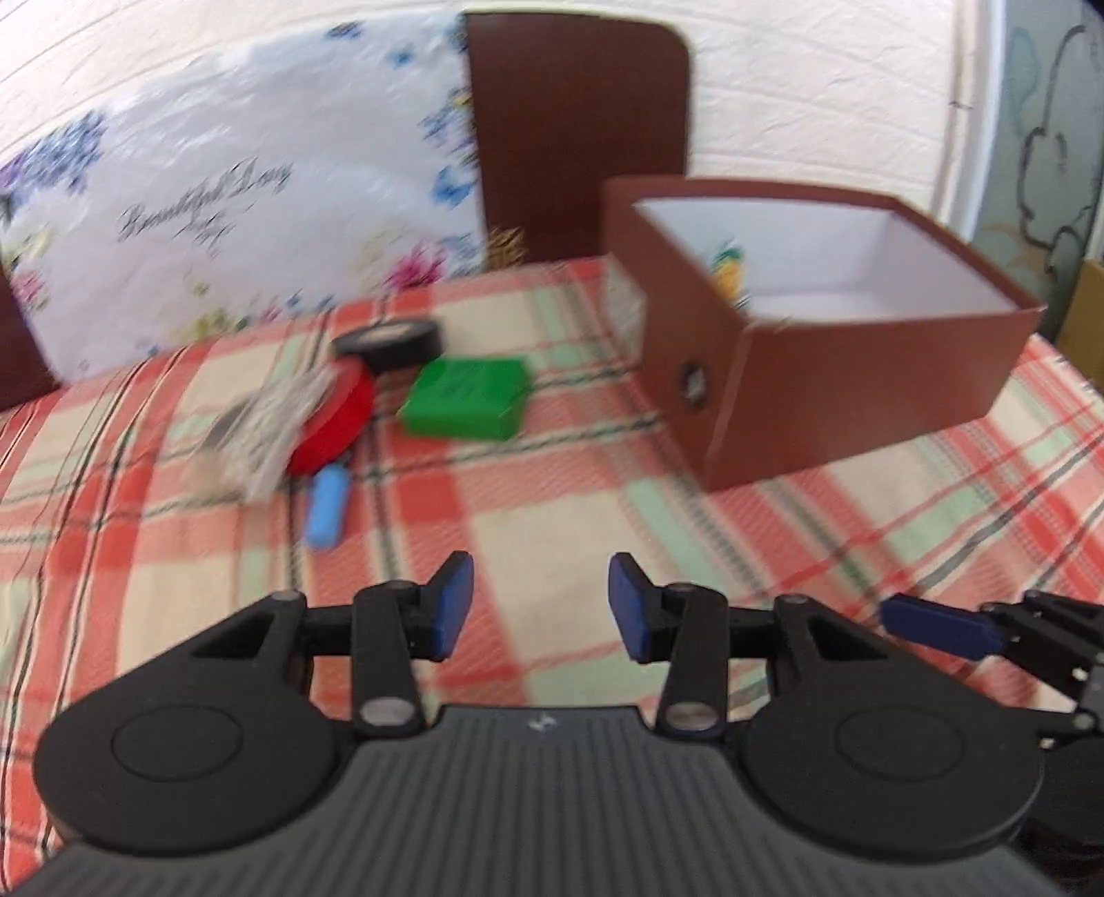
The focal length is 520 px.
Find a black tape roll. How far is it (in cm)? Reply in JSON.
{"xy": [390, 342], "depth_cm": 28.5}
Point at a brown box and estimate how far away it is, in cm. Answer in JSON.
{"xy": [863, 387], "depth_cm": 20.6}
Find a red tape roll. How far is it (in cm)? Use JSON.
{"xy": [339, 421], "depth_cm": 23.5}
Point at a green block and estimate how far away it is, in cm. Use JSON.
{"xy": [470, 401], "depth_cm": 26.5}
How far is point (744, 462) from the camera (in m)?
0.229
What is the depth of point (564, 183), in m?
0.394
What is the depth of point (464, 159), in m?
0.360
